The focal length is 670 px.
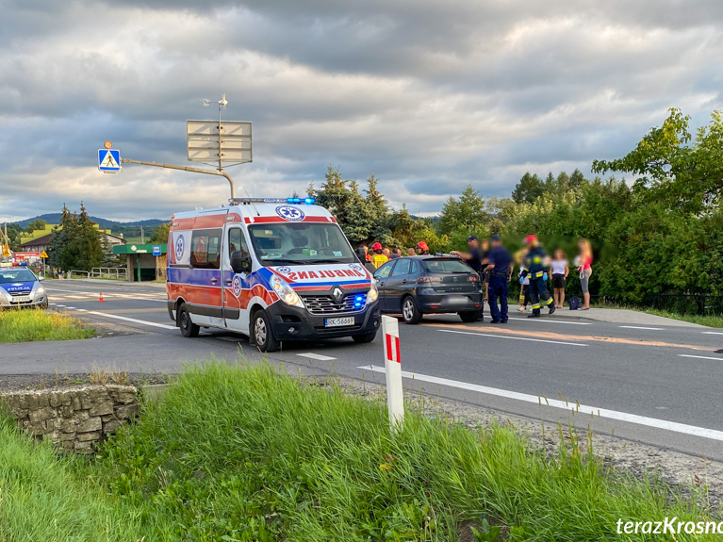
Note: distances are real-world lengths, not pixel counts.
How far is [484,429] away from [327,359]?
550cm

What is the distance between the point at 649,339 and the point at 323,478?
8893 millimetres

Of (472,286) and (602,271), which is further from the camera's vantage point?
(602,271)

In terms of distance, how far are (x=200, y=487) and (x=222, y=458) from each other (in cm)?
31

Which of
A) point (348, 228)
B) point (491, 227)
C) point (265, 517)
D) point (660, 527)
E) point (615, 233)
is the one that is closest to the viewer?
point (660, 527)

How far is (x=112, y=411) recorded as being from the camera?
7403mm

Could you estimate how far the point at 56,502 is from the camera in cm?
495

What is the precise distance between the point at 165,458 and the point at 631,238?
13.3 m

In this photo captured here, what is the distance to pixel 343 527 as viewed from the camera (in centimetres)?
410

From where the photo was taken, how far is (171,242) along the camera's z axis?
46.6 ft

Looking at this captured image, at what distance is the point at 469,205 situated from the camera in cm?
6916

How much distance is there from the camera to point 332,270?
11.0 metres

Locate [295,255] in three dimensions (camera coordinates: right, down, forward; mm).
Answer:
(-1109, -253, 11290)

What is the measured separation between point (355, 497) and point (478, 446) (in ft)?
2.74

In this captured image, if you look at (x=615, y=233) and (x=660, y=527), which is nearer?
(x=660, y=527)

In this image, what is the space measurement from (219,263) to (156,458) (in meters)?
6.16

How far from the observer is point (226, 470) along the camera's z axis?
219 inches

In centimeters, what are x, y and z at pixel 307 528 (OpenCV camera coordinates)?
(-34, 164, 427)

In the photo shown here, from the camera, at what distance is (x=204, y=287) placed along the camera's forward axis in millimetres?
12849

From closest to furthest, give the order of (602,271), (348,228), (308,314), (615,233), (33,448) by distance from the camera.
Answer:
(33,448) → (308,314) → (615,233) → (602,271) → (348,228)

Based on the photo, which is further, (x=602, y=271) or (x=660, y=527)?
(x=602, y=271)

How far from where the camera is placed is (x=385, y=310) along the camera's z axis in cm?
1663

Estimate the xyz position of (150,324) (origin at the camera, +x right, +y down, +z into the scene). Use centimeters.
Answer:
(-534, 136, 1694)
